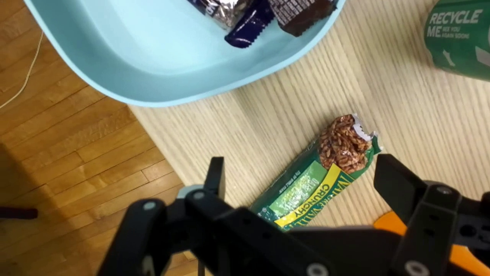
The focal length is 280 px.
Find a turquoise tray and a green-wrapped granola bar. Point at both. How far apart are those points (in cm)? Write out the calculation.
Turquoise tray: pixel (153, 84), depth ~ 20.3 cm
Green-wrapped granola bar: pixel (316, 180), depth ~ 20.8 cm
Difference in the image plane ~ 13.8 cm
Depth difference = 20.8 - 20.3 = 0.5 cm
Total distance = sqrt(difference in the image plane**2 + depth difference**2) = sqrt(13.8**2 + 0.5**2) = 13.8 cm
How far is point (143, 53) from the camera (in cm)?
20.6
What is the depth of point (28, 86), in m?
1.061
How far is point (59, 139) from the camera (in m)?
1.135
